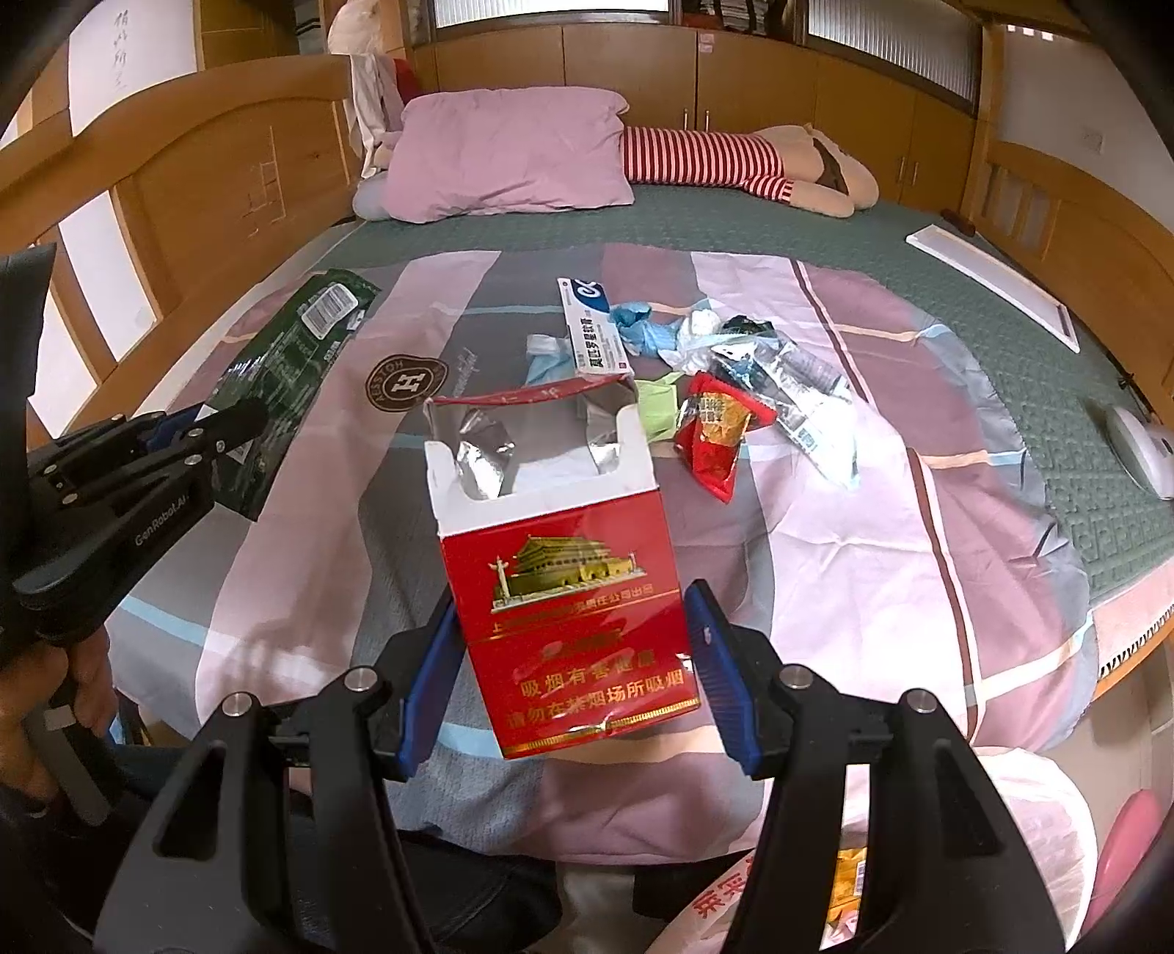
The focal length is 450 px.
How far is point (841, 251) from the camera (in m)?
0.630
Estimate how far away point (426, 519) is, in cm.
29.0
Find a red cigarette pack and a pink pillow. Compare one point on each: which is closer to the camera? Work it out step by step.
Red cigarette pack: pixel (565, 579), depth: about 10.3 cm
Pink pillow: pixel (507, 153), depth: about 70.9 cm
Comparison: 10.3 < 70.9
Closer: red cigarette pack
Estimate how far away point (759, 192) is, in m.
0.829
